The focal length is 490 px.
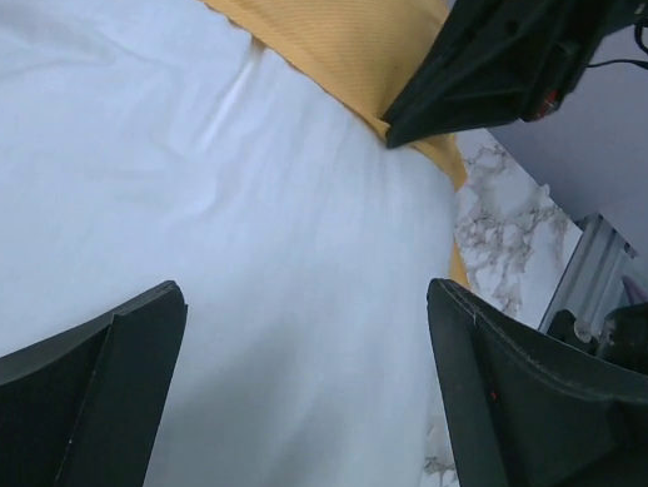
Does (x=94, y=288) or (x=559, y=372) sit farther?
(x=94, y=288)

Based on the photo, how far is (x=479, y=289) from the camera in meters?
0.57

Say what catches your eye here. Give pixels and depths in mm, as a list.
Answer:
- white pillow [174,173]: 182 mm

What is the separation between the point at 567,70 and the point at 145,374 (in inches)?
9.55

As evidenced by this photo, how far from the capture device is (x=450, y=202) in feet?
1.00

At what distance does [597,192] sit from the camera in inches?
28.05

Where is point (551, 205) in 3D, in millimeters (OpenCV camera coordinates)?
(326, -54, 696)

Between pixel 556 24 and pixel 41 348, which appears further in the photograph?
pixel 556 24

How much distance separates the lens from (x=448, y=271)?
0.29 meters

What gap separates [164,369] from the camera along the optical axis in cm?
13.1

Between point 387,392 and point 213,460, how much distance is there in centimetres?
8.9

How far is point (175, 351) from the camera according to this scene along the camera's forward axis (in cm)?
14.1

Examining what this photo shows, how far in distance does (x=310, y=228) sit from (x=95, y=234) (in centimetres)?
8.6

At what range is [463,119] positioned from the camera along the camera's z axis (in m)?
0.27

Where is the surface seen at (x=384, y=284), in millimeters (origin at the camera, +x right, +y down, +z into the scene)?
(29, 20, 236)

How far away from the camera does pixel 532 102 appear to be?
266 millimetres

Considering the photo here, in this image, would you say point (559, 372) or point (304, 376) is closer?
point (559, 372)

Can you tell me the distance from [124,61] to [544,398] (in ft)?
0.62
